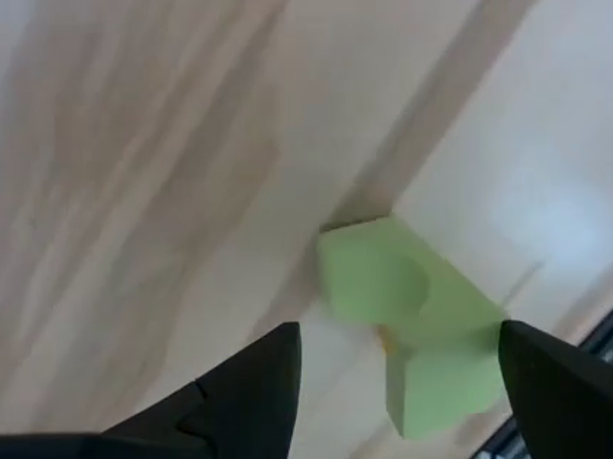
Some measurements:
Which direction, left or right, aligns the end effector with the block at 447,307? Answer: right
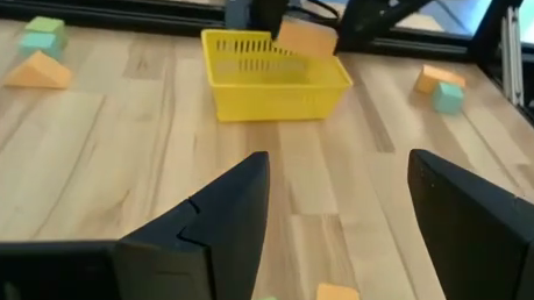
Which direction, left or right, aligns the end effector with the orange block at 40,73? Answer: left
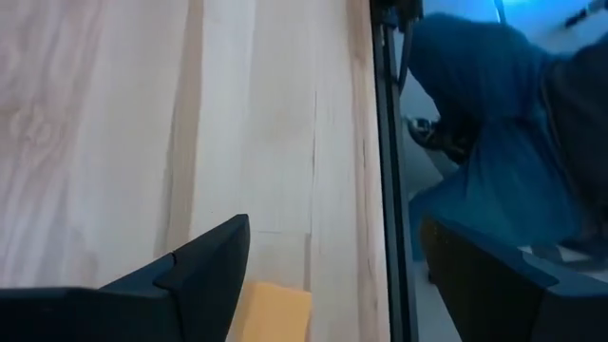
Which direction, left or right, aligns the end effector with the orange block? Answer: left
